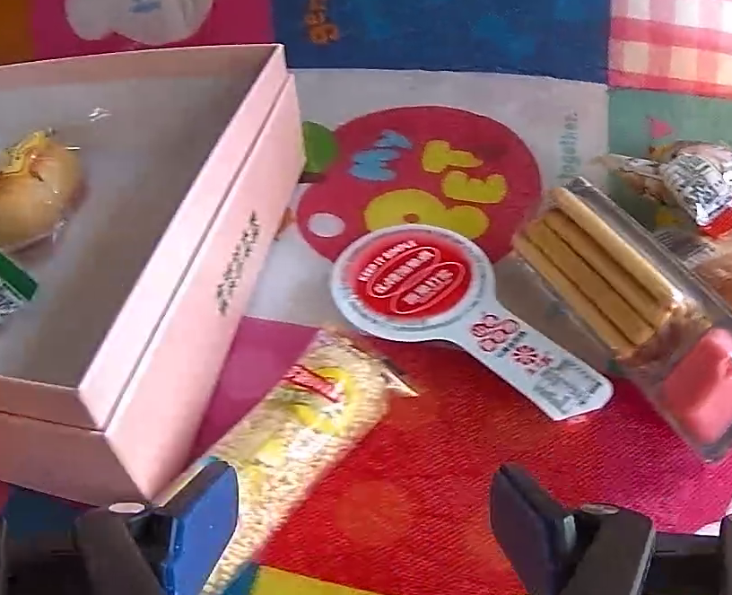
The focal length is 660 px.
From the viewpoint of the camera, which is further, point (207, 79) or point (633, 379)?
point (207, 79)

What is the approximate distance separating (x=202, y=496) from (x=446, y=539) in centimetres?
11.3

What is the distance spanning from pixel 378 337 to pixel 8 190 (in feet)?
0.603

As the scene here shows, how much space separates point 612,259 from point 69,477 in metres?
0.199

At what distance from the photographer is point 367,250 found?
10.49 inches

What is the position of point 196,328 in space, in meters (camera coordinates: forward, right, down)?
(0.221, -0.057, 0.010)

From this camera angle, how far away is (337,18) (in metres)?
0.372

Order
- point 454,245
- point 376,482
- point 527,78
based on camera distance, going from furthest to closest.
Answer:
point 527,78 > point 454,245 > point 376,482

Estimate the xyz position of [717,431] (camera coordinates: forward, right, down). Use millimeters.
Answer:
(193, 114, 43)

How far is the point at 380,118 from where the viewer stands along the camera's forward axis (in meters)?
0.357

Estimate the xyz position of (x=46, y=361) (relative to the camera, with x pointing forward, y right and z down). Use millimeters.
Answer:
(251, -131, 25)

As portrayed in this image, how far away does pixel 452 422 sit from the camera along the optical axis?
22.5 centimetres

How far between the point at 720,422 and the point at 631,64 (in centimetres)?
22.6

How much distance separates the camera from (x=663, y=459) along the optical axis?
206 mm

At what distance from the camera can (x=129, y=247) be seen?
0.294m

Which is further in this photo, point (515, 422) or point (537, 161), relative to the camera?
point (537, 161)

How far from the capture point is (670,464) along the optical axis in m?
0.204

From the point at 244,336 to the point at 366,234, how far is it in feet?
0.242

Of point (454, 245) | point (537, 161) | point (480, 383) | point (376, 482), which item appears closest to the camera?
point (376, 482)

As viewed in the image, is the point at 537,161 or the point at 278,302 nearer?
the point at 278,302

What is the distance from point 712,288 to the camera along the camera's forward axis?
215mm

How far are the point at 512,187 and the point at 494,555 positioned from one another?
0.590 ft

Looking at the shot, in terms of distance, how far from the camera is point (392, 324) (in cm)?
23.9
